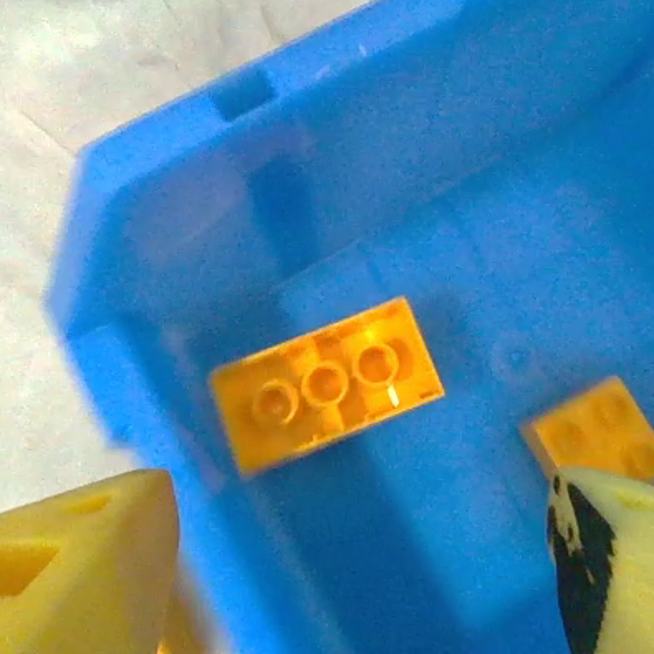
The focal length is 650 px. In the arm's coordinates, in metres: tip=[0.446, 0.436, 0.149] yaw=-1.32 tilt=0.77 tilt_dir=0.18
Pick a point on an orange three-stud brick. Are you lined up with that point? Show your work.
Orange three-stud brick: at (328, 386)
Where the gripper would land, going straight down: (337, 482)
Offset right in the picture ≈ -0.003 m
Offset up in the picture ≈ 0.028 m
Picture right, in the arm's axes = (cos(yaw), sin(yaw)) = (cos(-1.32), sin(-1.32)) = (0.248, -0.969)
Picture up, in the arm's axes = (-sin(yaw), cos(yaw)) = (0.969, 0.248)
Move = offset right × picture right + offset up × picture up = -0.003 × (0.248, -0.969) + 0.028 × (0.969, 0.248) = (0.026, 0.010) m
Goal = tip + move = (0.446, 0.436) + (0.026, 0.010) = (0.472, 0.446) m
Length of the move = √(0.026² + 0.010²) = 0.028 m
Lined up (within 0.02 m)? 0.028 ≥ 0.02, so no
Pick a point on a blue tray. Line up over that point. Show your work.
Blue tray: at (328, 76)
Where the gripper would land, going straight down: (337, 482)
Offset right in the picture ≈ -0.005 m
Offset up in the picture ≈ 0.078 m
Picture right, in the arm's axes = (cos(yaw), sin(yaw)) = (cos(-1.32), sin(-1.32)) = (0.248, -0.969)
Picture up, in the arm's axes = (-sin(yaw), cos(yaw)) = (0.969, 0.248)
Move = offset right × picture right + offset up × picture up = -0.005 × (0.248, -0.969) + 0.078 × (0.969, 0.248) = (0.074, 0.024) m
Goal = tip + move = (0.446, 0.436) + (0.074, 0.024) = (0.520, 0.460) m
Length of the move = √(0.074² + 0.024²) = 0.078 m
Lined up to begin with (within 0.02 m)? 0.078 ≥ 0.02, so no
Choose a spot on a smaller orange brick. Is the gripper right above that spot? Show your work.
Smaller orange brick: at (595, 431)
Where the gripper would land, going straight down: (337, 482)
Offset right in the picture ≈ 0.077 m
Offset up in the picture ≈ 0.014 m
Picture right, in the arm's axes = (cos(yaw), sin(yaw)) = (cos(-1.32), sin(-1.32)) = (0.248, -0.969)
Picture up, in the arm's axes = (-sin(yaw), cos(yaw)) = (0.969, 0.248)
Move = offset right × picture right + offset up × picture up = 0.077 × (0.248, -0.969) + 0.014 × (0.969, 0.248) = (0.033, -0.071) m
Goal = tip + move = (0.446, 0.436) + (0.033, -0.071) = (0.479, 0.365) m
Length of the move = √(0.033² + (-0.071)²) = 0.078 m
Lined up (within 0.02 m)? 0.078 ≥ 0.02, so no
